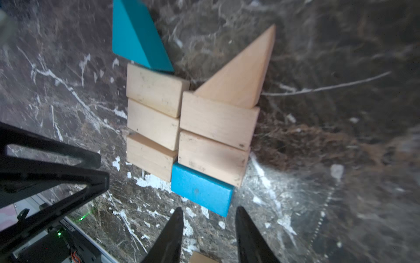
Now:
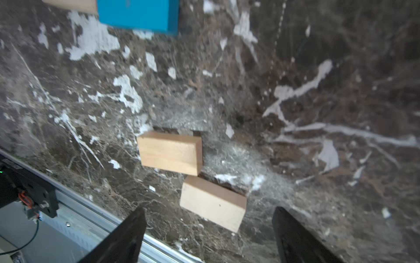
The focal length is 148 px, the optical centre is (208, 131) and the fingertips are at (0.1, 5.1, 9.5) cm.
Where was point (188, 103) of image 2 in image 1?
[233, 247]
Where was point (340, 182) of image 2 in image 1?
out of view
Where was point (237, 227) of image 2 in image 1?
out of view
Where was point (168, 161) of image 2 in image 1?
out of view
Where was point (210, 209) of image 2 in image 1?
out of view
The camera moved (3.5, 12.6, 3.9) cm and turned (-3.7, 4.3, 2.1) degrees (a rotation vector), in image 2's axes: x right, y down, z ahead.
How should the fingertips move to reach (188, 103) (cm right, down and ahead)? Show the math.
In image 1: (233, 247)
Lens distortion: small, but non-square pixels can throw off triangulation
Depth ~ 12.6 cm
Right of the camera = (x - centre x) * depth / focal length = (188 - 208) * 12.6 / 148 = -1.7 cm
Down from the camera = (y - centre y) * depth / focal length = (103 - 131) * 12.6 / 148 = -2.4 cm
From the fingertips = (right, down, depth) - fingertips = (-1.7, -2.4, 12.6) - (0.1, 5.1, 9.5) = (-1.8, -7.5, 3.1) cm
Between the fingers? no
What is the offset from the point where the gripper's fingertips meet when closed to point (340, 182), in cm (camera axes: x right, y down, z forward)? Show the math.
In image 1: out of view, so can't triangulate
Depth ~ 10.8 cm
Right of the camera ~ 9.7 cm
Down from the camera ~ 3.4 cm
From the fingertips = (right, down, depth) - fingertips = (9.7, 3.4, 10.8) - (0.1, 5.1, 9.5) = (9.6, -1.7, 1.3) cm
Between the fingers? no
